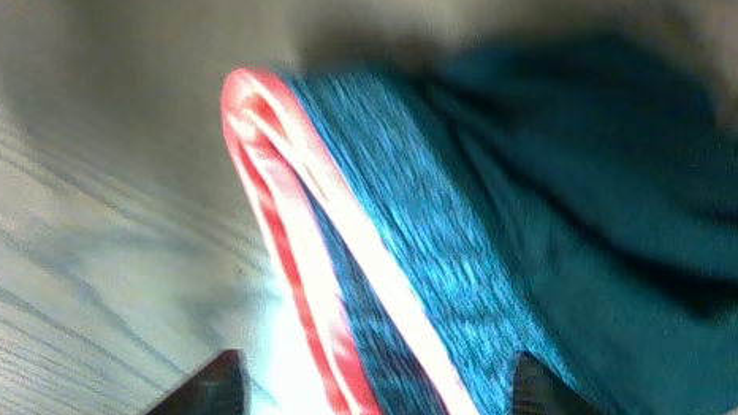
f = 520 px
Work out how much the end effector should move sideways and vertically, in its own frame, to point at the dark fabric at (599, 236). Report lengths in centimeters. It's 9.6 cm to the right and 3.5 cm down.
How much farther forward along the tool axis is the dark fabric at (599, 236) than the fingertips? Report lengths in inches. Roughly 5.0 in.
